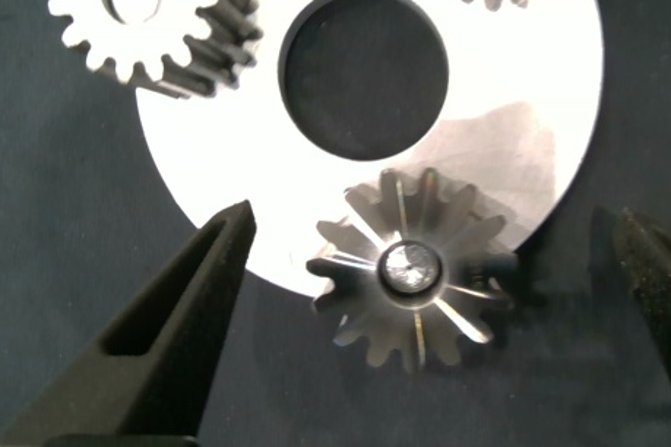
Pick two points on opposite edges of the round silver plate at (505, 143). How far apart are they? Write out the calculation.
Physical size ≈ 13.5 cm
Edges: (145, 133), (589, 133)
Size in pixels = 589 − 145 = 444 px
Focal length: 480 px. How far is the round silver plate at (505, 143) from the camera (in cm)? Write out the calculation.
Depth = focal length × physical size ÷ size in pixels = 480 × 13.5 ÷ 444 = 14.6 cm
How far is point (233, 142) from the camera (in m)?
0.143
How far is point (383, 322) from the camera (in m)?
0.109
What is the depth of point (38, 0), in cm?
14.9
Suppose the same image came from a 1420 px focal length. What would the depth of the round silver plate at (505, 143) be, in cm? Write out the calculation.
Depth = focal length × physical size ÷ size in pixels = 1420 × 13.5 ÷ 444 = 43.2 cm
